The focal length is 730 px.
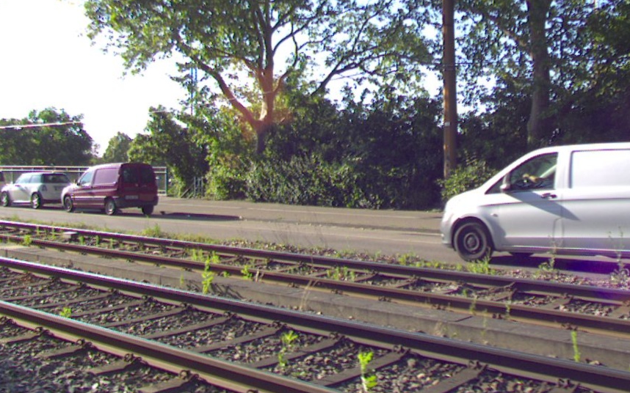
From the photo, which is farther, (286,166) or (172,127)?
(172,127)

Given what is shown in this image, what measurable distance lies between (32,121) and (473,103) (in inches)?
1520

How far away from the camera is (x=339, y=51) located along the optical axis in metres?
31.3

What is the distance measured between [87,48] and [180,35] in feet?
17.6

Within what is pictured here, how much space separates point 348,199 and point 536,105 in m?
7.41

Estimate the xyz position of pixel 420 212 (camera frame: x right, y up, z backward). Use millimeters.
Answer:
(3468, -496, -24038)

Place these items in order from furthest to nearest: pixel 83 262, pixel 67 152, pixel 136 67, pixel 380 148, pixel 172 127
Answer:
pixel 67 152 > pixel 172 127 > pixel 136 67 > pixel 380 148 > pixel 83 262

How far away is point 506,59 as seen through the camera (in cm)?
2775

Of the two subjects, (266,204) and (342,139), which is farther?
(266,204)

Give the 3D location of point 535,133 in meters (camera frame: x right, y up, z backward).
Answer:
(6.60, 1.85, -21.61)

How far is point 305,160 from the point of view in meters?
28.4

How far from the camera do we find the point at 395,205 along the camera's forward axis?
2472 centimetres

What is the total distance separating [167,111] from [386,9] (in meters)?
10.1

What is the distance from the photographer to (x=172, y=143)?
3685cm

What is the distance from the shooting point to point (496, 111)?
76.3ft

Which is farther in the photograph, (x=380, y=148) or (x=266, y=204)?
(x=266, y=204)

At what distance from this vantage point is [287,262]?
35.7 feet

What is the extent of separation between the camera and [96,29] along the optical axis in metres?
29.0

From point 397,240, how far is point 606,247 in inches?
272

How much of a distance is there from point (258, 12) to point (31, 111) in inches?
1293

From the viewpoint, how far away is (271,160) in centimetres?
2926

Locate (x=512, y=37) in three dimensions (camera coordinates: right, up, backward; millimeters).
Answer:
(6442, 5065, -23535)

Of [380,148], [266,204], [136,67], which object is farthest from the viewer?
[136,67]
